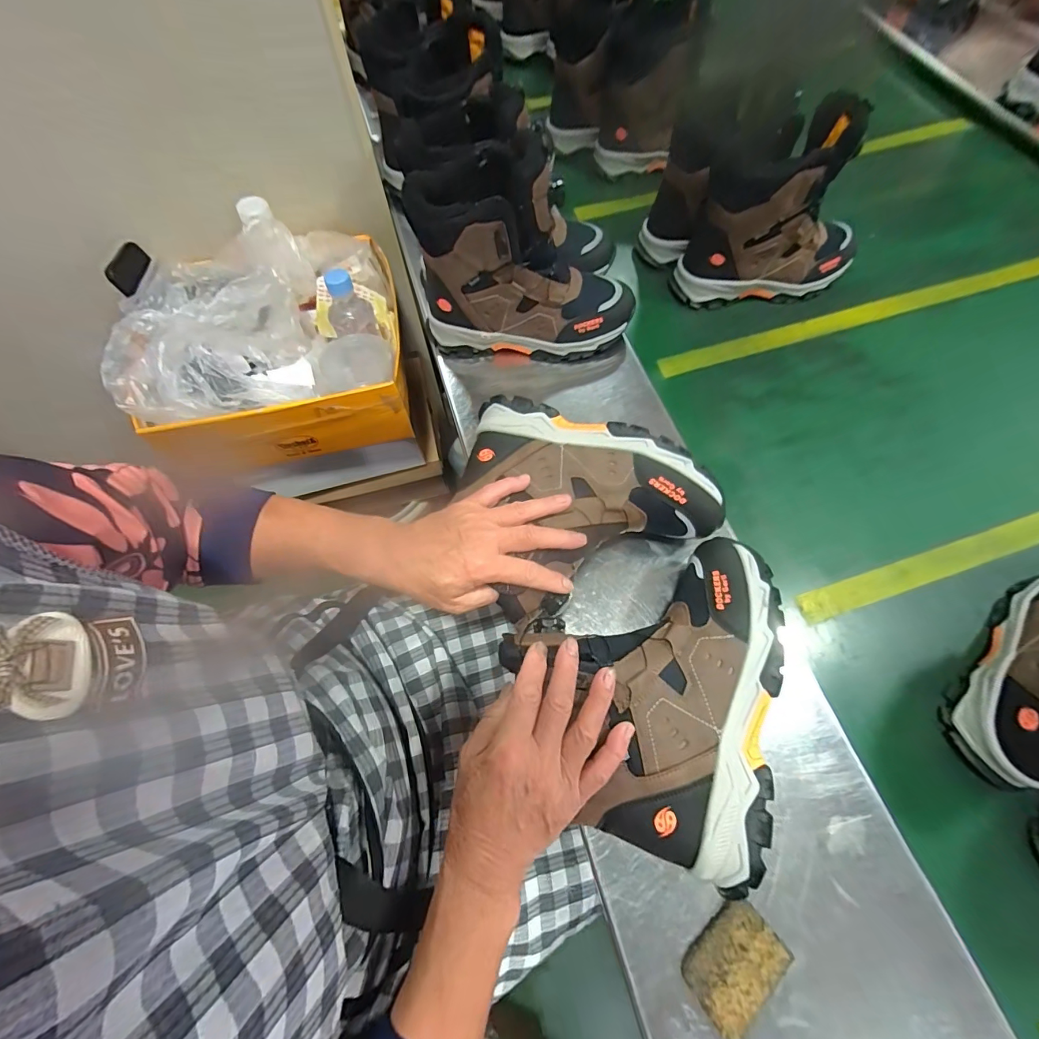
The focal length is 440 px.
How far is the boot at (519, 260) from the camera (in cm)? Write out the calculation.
Opposite edges: (480, 147), (560, 360)
Actual size ≈ 24.8 cm
Size in the image = sqrt((560 - 480)^2 + (360 - 147)^2) = 228 px
Depth = focal length * actual size / size in the image = 440 * 24.8 / 228 = 47.9 cm
